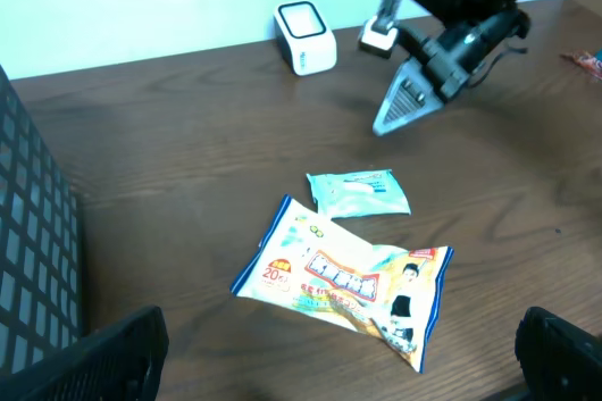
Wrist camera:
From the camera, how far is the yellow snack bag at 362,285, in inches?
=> The yellow snack bag at 362,285 sits about 16.3 inches away.
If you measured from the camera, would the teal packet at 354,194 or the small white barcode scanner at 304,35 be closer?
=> The teal packet is closest.
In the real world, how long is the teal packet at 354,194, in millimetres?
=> That's around 127 millimetres.
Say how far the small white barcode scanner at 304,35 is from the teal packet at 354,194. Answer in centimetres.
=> It comes to 32.5 centimetres.
